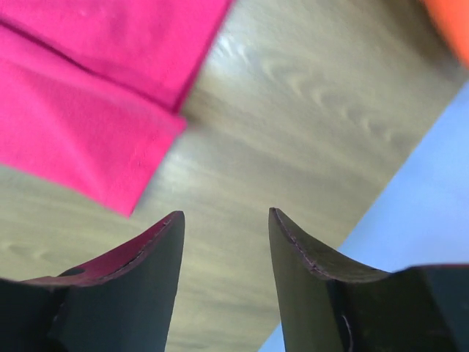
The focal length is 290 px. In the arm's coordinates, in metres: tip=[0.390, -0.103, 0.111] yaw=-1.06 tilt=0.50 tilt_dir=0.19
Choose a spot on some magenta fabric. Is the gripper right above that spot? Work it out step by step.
Magenta fabric: at (98, 72)
Spot straight below the gripper: (210, 160)
Offset right in the picture ≈ -0.070 m
Offset up in the picture ≈ 0.067 m
Picture right, in the arm's axes = (cos(yaw), sin(yaw)) = (cos(-1.06), sin(-1.06)) = (0.489, -0.872)
Picture up, in the arm's axes = (-sin(yaw), cos(yaw)) = (0.872, 0.489)
Move = offset right * picture right + offset up * picture up = -0.070 * (0.489, -0.872) + 0.067 * (0.872, 0.489) = (0.024, 0.094) m
New position = tip + move = (0.390, -0.103) + (0.024, 0.094) = (0.414, -0.009) m
Distance to move = sqrt(0.024^2 + 0.094^2) = 0.097 m
Lined up (within 0.02 m)? 0.097 >= 0.02, so no
